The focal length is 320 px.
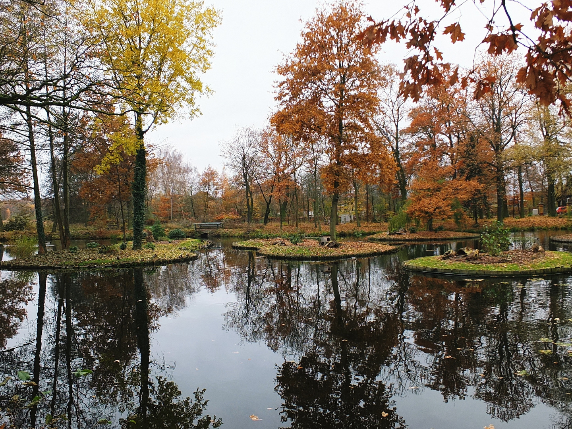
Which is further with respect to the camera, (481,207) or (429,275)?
(481,207)

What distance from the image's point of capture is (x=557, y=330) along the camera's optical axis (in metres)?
5.07

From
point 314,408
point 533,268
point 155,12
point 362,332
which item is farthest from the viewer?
point 155,12

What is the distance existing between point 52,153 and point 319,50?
14000 millimetres

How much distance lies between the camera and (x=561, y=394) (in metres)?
3.35

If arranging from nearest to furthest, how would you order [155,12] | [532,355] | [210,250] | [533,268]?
[532,355], [533,268], [155,12], [210,250]

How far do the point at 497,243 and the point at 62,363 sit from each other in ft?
39.7

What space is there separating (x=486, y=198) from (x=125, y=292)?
3048 centimetres

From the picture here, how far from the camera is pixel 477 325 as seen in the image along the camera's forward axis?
5424 mm

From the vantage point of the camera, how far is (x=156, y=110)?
330 inches

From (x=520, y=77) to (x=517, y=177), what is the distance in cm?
4281

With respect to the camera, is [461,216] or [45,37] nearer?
[45,37]

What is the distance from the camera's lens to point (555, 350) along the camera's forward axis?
432 cm

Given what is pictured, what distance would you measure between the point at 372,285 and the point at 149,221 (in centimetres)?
3332

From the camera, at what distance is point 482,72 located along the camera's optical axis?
2653 cm

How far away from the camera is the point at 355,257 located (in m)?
15.0

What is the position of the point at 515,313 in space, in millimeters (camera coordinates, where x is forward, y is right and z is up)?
(5943, 4186, -1810)

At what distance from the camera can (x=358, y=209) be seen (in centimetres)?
3845

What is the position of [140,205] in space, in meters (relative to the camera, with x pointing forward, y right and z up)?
(16.07, -7.31, 0.45)

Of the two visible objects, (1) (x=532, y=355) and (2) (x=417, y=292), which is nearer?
(1) (x=532, y=355)

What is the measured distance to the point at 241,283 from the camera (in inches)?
395

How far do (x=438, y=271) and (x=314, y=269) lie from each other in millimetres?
4084

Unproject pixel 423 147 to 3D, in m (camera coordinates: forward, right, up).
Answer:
(29.54, 12.48, 6.13)
